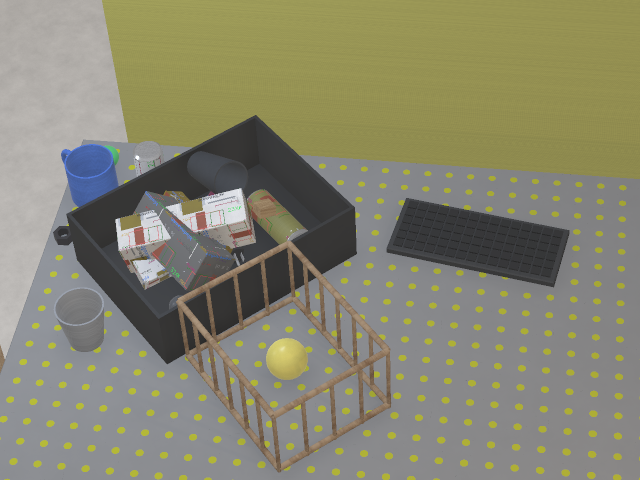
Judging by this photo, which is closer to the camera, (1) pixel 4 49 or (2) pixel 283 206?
(2) pixel 283 206

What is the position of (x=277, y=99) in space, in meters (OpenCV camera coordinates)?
(-0.088, -0.290, 3.205)

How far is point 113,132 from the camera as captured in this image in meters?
4.287

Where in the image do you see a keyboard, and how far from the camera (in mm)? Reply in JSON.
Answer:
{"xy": [479, 242], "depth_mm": 2737}

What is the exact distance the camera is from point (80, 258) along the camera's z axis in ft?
9.011

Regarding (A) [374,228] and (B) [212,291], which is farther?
(A) [374,228]

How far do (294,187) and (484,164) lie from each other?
584 millimetres

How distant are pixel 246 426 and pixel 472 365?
39.2cm

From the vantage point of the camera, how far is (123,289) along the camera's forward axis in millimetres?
2607

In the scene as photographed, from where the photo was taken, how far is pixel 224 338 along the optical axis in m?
2.629

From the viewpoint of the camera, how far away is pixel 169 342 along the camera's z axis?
2571 mm

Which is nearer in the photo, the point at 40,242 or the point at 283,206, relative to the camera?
the point at 283,206

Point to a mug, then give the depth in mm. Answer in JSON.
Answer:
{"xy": [89, 172], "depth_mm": 2901}

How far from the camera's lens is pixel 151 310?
252.8cm

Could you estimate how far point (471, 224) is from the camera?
276.7 centimetres

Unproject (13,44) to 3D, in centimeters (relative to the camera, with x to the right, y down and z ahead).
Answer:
(-90.1, -57.5, 456.1)

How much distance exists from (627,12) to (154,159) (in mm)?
930

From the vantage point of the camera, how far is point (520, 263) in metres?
2.703

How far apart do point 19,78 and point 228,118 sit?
4.538 ft
